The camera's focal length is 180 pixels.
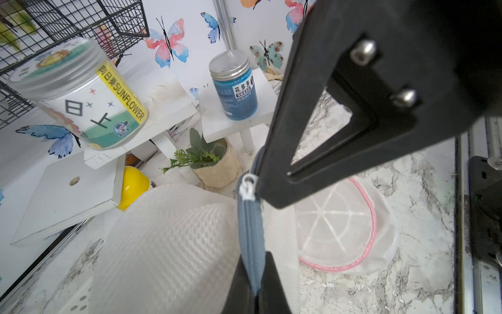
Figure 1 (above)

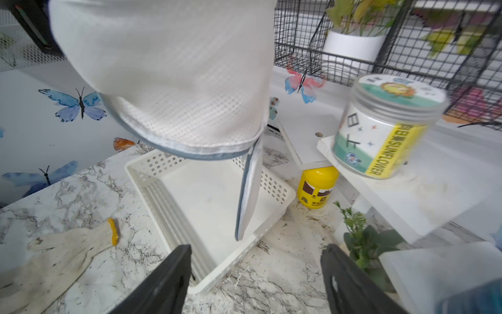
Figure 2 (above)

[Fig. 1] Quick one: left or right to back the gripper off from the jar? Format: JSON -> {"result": "right"}
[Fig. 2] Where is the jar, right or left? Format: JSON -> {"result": "right"}
